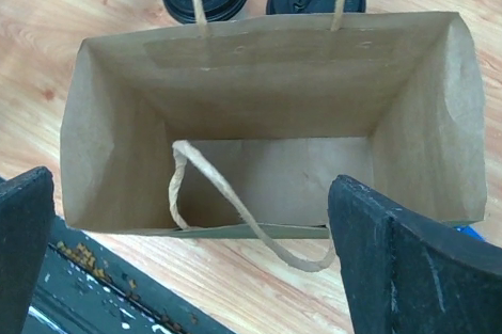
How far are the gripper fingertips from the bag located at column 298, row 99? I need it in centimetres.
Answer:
About 23.7cm
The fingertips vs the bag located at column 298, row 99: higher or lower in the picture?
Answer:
Lower
